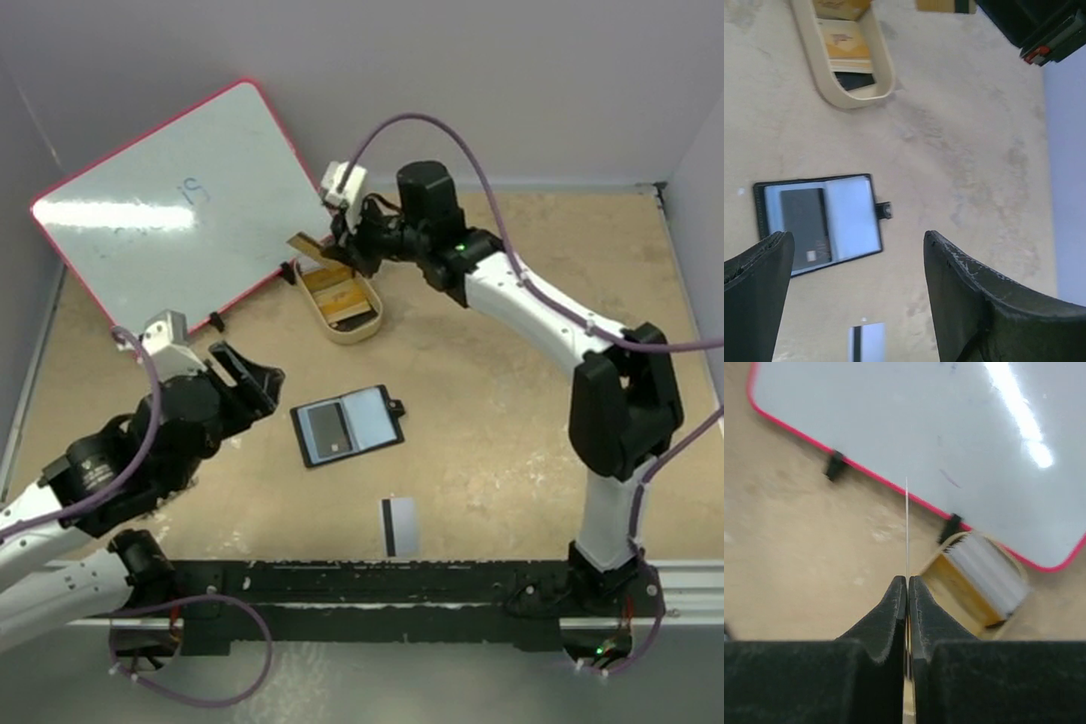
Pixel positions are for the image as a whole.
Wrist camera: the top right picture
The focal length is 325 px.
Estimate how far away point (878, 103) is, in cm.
46.4
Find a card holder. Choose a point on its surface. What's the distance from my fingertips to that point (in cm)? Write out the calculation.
Where the fingertips would meet: at (857, 238), depth ≈ 14.8 cm
Card holder: at (852, 219), depth ≈ 39.3 cm
Forward = object depth − fingertip depth = 39.3 − 14.8 = 24.5 cm
Right of the fingertips ≈ -2.0 cm
Down from the fingertips ≈ 1.7 cm
Straight-line distance = √(forward² + right² + down²) = √(24.5² + (-2.0)² + 1.7²) = 24.6 cm
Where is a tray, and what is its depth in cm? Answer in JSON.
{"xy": [852, 101], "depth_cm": 39.5}
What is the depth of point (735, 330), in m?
0.085
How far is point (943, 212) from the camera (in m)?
0.516
